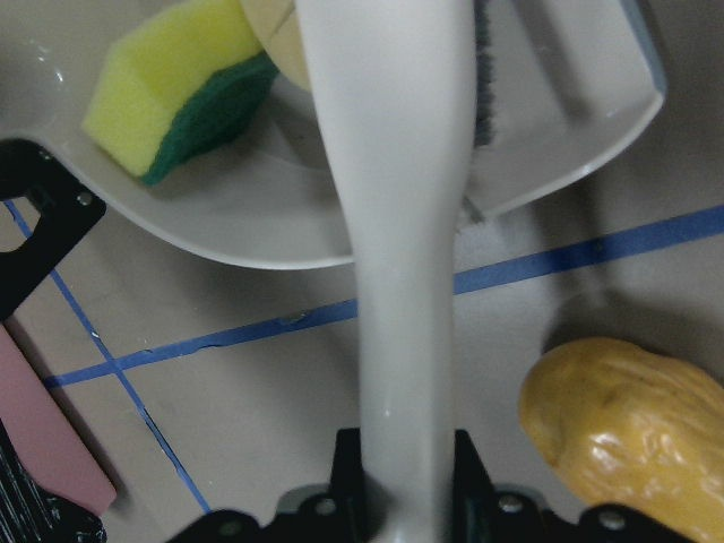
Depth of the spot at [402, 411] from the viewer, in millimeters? 119
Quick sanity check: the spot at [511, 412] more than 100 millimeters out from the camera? Yes.
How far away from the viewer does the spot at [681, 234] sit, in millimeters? 178
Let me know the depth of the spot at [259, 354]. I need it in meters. 0.299
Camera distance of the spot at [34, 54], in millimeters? 187
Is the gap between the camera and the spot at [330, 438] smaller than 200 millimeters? No.
